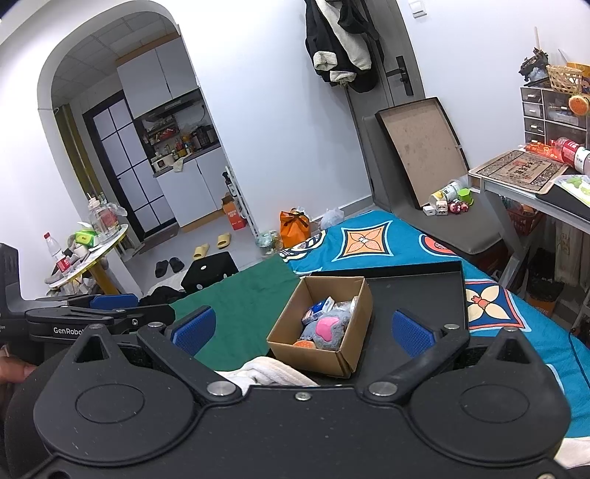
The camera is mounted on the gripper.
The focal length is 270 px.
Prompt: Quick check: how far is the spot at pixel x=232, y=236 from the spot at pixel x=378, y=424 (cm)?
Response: ~250 cm

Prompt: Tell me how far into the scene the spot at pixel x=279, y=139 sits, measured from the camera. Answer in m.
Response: ~1.76 m

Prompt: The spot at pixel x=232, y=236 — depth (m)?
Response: ~2.46 m

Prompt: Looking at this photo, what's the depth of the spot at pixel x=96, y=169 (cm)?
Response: ~274 cm

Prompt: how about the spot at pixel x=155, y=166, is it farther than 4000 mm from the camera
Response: Nope

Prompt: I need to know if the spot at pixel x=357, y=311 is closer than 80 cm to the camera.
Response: Yep

